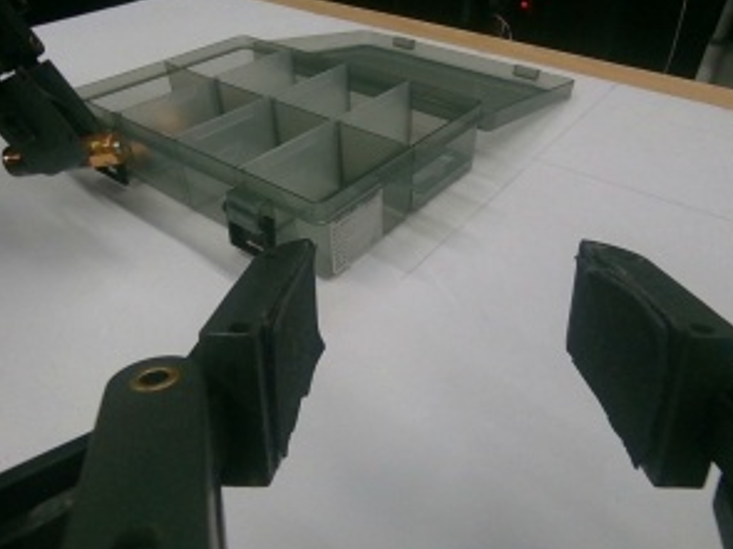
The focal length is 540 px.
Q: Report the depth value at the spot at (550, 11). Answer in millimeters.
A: The depth is 1665 millimeters.
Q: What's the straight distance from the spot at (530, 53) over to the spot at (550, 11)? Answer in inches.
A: Roughly 55.9 inches in a straight line.
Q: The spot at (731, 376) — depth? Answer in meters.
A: That's 0.068 meters.
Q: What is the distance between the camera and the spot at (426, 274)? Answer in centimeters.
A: Around 24.4 centimeters.
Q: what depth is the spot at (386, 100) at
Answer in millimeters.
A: 298 millimeters from the camera.
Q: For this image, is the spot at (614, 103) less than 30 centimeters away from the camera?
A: no
